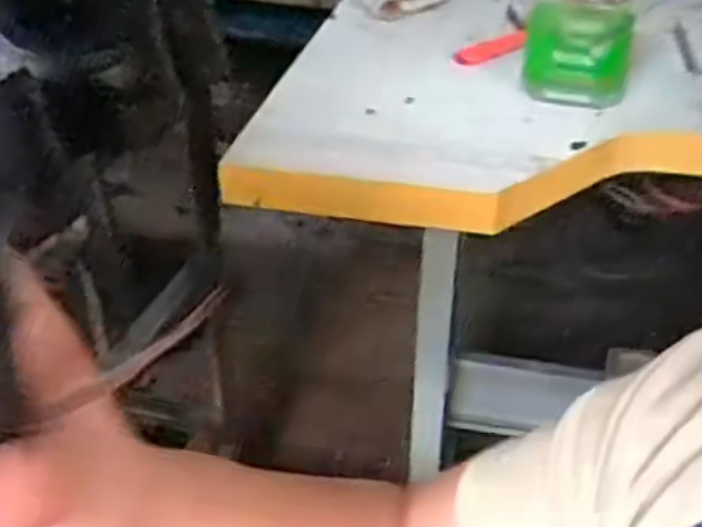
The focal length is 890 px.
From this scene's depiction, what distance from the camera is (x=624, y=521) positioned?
12.07 inches

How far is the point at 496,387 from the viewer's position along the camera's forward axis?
1.302 m

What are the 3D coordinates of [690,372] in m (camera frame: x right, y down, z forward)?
(0.120, 0.038, 0.313)

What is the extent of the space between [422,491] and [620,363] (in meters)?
0.822

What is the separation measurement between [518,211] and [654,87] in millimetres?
202

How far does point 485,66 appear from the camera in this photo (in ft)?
2.811

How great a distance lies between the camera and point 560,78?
76.6cm

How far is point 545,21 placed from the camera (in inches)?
31.80

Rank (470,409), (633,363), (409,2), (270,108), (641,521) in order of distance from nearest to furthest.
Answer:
(641,521)
(270,108)
(409,2)
(633,363)
(470,409)

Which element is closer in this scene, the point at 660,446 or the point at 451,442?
the point at 660,446

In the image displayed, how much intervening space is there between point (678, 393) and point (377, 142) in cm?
45.4

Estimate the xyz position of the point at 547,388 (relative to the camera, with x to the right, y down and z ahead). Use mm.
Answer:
(288, 183, 1302)

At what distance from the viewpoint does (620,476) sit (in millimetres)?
315

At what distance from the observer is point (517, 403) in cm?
132.4

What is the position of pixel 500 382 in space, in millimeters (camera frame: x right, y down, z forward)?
(218, 174, 1295)

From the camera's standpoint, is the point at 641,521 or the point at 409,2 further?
the point at 409,2

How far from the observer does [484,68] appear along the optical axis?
855mm

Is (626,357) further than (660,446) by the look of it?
Yes

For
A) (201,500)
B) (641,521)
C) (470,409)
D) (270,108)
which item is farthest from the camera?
(470,409)

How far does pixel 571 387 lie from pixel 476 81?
0.616 meters

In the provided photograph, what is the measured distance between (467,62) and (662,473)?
624mm

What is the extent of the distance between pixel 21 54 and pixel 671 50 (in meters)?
0.576

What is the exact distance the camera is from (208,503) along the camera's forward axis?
13.32 inches
